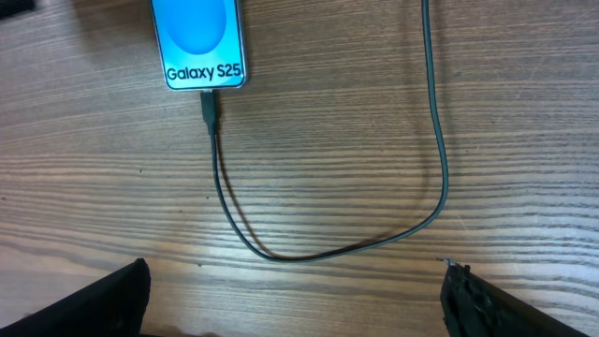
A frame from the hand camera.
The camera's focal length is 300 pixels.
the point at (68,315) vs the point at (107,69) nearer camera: point at (68,315)
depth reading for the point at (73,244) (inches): 13.5
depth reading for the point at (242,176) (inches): 10.3
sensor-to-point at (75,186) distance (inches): 12.3
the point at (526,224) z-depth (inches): 8.6
